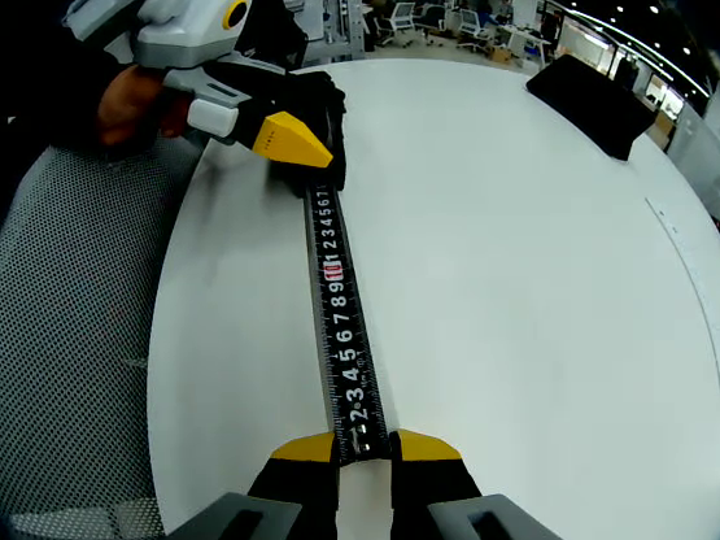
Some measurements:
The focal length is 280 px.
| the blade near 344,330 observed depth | 12 cm. |
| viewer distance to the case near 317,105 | 18 cm. |
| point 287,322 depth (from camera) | 16 cm. |
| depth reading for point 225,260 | 18 cm. |
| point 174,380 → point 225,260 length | 9 cm. |
